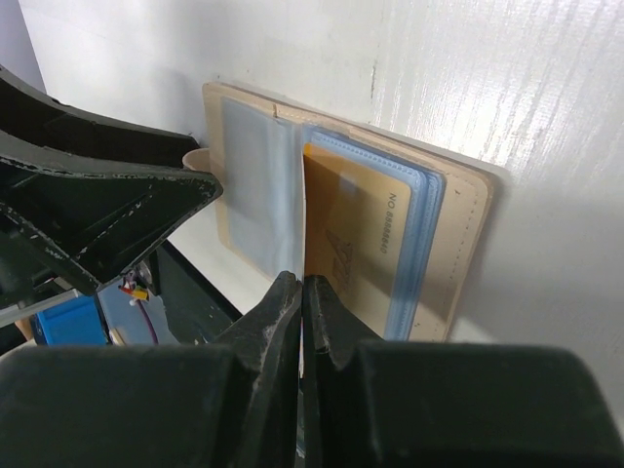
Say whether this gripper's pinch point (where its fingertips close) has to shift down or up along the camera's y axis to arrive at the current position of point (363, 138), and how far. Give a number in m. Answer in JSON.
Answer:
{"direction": "up", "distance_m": 0.054}

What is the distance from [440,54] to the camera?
0.12 meters

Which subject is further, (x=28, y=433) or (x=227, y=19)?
(x=227, y=19)

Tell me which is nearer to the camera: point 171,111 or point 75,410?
point 75,410

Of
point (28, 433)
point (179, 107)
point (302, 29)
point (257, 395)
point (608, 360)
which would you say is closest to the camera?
point (28, 433)

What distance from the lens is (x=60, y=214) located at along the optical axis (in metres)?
0.18

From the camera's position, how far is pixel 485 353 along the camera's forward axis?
1.32 inches

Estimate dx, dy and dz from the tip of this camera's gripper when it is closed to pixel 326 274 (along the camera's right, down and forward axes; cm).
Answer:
(1.0, 0.1, 2.7)

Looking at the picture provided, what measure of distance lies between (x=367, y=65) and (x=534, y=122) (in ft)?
0.20

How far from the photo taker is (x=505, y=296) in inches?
5.00

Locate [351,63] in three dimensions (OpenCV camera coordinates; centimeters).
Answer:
(1.6, -6.2, 14.2)

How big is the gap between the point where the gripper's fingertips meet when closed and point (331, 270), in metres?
0.03

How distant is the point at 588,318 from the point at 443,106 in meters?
0.08

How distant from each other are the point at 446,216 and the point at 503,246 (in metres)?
0.02

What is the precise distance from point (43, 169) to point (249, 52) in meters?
0.10

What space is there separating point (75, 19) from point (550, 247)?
0.42 m

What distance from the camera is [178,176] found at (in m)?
0.20

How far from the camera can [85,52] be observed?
14.29 inches

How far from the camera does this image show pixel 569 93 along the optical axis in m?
0.10

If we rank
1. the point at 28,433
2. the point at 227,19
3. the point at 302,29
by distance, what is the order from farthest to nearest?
the point at 227,19, the point at 302,29, the point at 28,433

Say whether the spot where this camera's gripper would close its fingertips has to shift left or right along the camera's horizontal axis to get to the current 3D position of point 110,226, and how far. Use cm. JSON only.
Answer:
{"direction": "left", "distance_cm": 9.9}

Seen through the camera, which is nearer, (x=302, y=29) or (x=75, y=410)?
(x=75, y=410)

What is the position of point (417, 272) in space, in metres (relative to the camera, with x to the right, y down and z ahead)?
(0.040, 0.015, 0.143)

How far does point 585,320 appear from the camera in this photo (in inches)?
4.37

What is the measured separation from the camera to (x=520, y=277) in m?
0.12

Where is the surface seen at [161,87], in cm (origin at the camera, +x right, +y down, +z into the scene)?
(-10.4, -10.1, 26.6)

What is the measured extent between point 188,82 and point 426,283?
0.617ft
